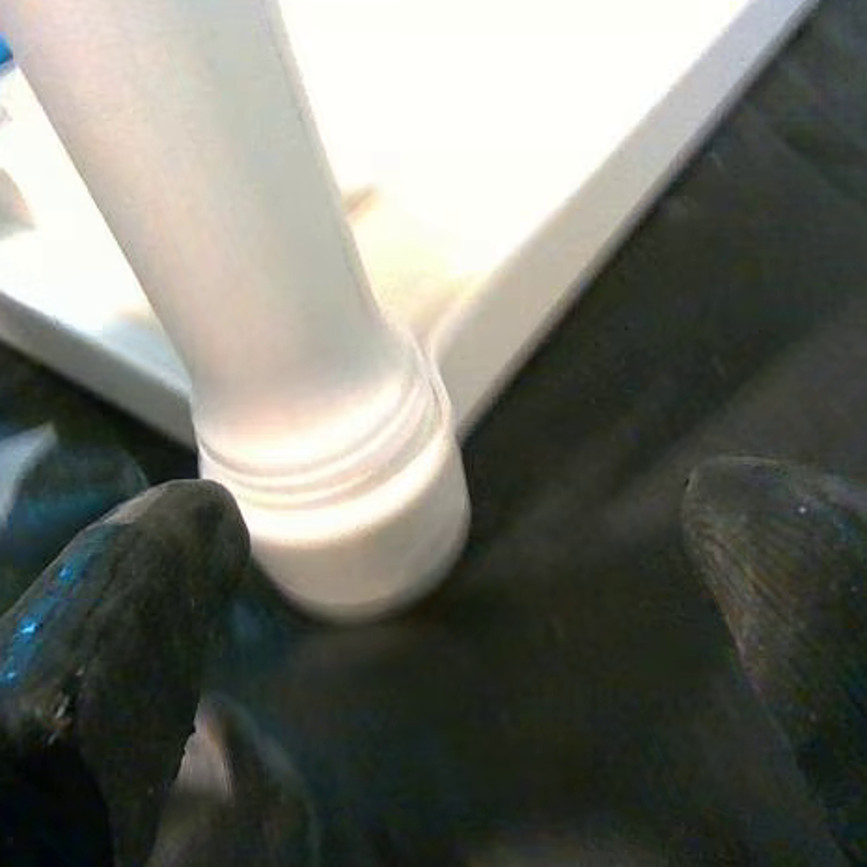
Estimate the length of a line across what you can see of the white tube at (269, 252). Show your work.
Physical size ≈ 3.3 cm
Opposite edges: (154, 305), (344, 218)
Apparent size = √((344 − 154)² + (305 − 218)²) = 209 px
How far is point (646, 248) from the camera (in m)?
0.21
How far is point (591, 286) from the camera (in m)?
0.20
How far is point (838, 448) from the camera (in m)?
0.15
